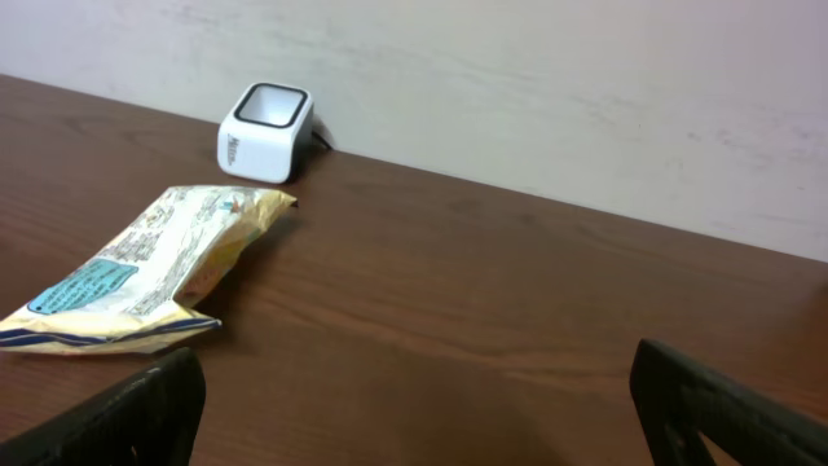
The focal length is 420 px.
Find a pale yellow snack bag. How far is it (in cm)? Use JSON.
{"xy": [117, 310], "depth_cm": 24.7}
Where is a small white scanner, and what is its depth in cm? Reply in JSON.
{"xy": [265, 128], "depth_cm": 48.3}
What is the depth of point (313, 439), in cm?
24.9
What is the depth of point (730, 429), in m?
0.07
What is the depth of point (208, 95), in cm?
61.7
